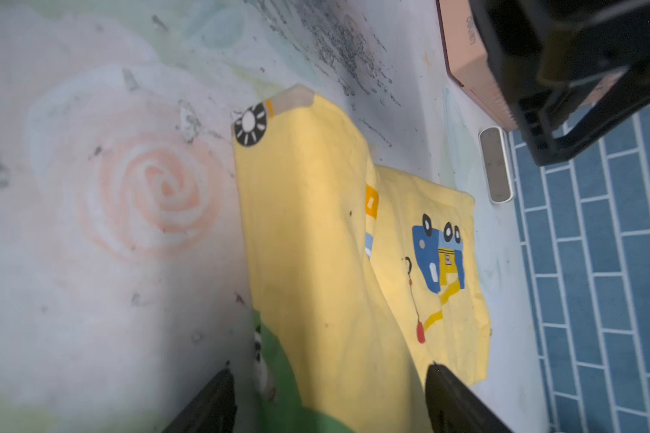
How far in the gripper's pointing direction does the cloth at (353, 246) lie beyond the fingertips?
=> around 15 millimeters
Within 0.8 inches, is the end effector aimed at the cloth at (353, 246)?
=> no
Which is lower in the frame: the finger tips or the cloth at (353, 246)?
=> the finger tips
